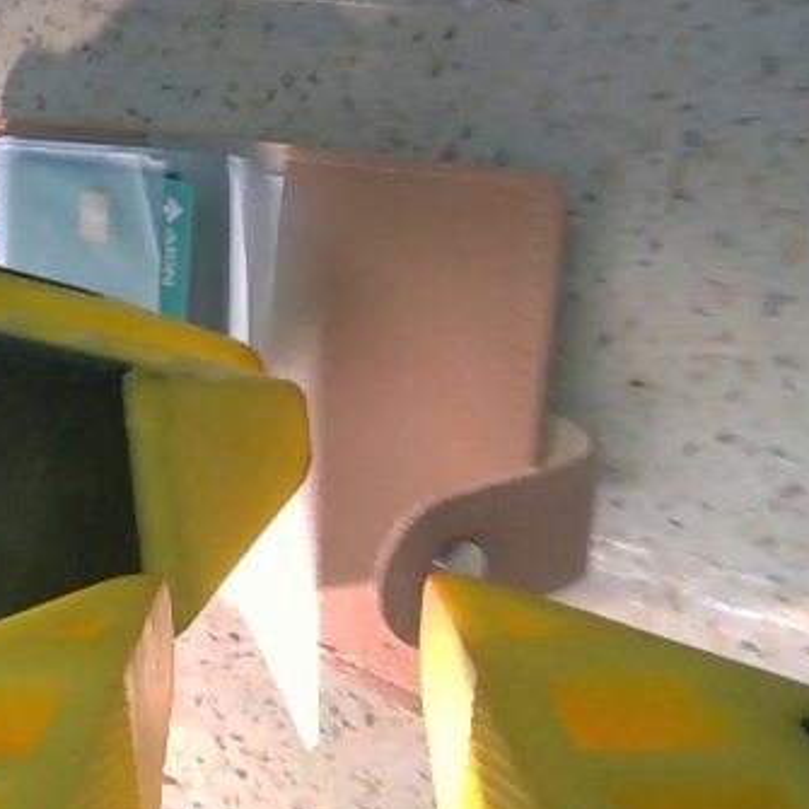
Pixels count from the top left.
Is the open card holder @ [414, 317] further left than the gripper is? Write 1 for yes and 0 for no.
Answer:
0
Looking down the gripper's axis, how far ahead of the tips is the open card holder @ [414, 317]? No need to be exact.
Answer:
about 3 inches
